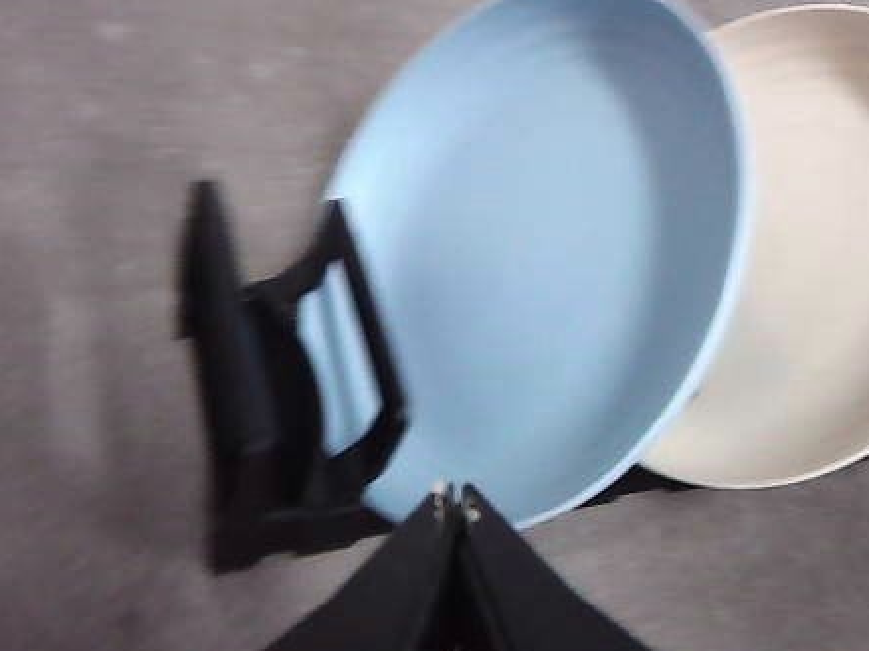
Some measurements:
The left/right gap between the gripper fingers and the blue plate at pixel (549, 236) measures 3.5 cm right.
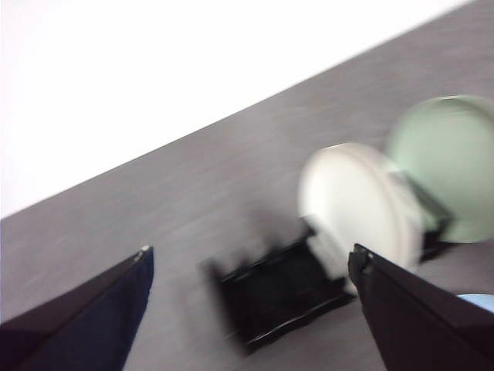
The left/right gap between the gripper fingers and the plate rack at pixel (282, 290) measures 4.2 cm right.
